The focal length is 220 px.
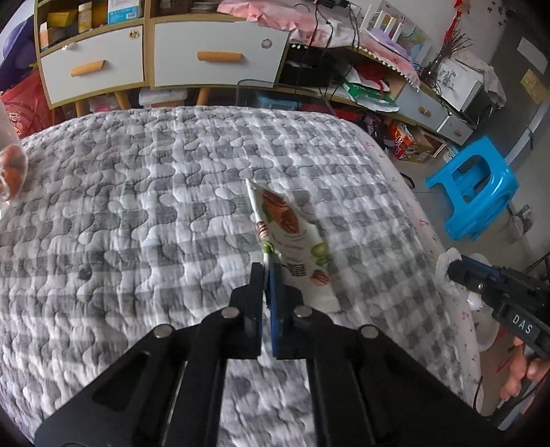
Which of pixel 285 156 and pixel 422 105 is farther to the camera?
pixel 422 105

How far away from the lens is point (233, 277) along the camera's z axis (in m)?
0.146

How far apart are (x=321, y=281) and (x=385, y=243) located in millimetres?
97

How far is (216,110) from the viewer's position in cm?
23.9

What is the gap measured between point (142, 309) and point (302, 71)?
708mm

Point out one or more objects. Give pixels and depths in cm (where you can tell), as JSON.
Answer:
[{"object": "white snack wrapper", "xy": [289, 227], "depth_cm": 15.2}, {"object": "tissue", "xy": [445, 260], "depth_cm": 22.0}, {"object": "drawer cabinet", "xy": [218, 59], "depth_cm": 42.7}, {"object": "blue stool", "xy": [474, 184]}, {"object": "grey checked quilt", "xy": [134, 205], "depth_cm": 14.9}]

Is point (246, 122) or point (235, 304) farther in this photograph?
point (246, 122)

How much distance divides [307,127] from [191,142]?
14.9cm

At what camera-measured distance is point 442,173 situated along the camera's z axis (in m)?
0.833

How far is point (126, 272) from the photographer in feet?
0.405

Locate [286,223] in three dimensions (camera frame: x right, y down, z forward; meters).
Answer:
(0.008, 0.000, 0.153)

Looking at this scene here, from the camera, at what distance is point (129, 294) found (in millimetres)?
117

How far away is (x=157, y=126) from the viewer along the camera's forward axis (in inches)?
7.76

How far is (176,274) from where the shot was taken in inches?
5.35

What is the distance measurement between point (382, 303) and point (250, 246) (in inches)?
4.91

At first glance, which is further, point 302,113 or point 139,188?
point 302,113

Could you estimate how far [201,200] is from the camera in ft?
0.559

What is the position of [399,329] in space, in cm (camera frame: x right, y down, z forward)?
(11.3, 9.5, 15.4)
